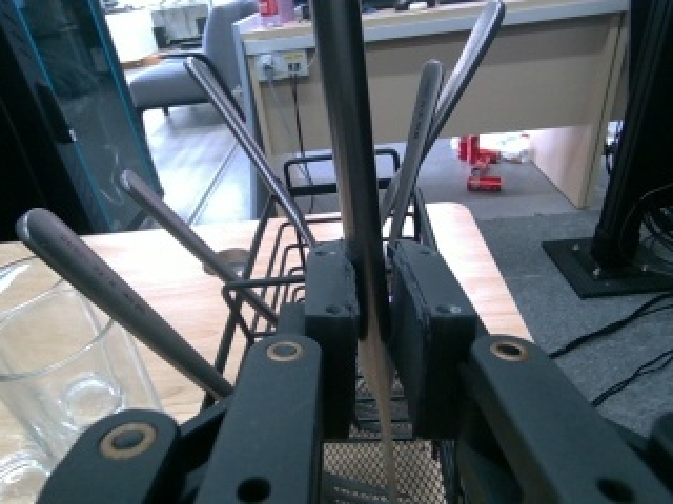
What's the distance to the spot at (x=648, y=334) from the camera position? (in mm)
about 1189 mm
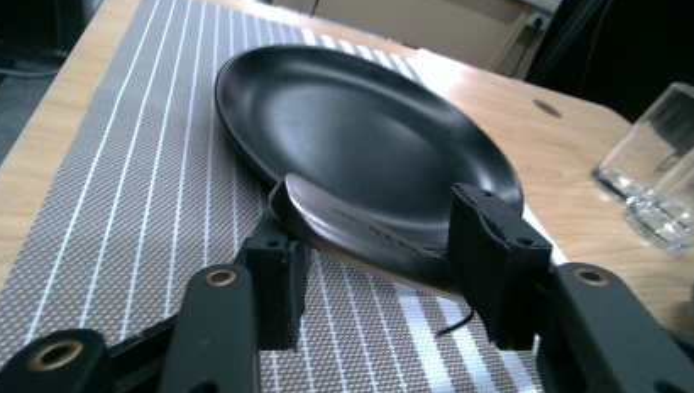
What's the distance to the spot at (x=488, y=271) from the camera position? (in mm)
about 83 mm
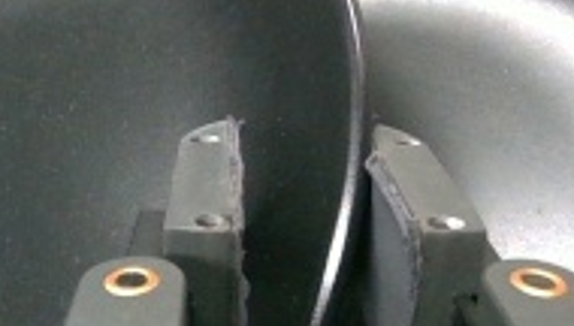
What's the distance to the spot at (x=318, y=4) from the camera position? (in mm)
about 124 mm
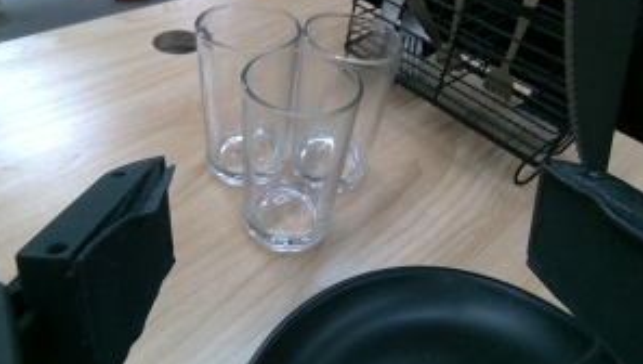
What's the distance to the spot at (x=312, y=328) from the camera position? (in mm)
about 231 mm
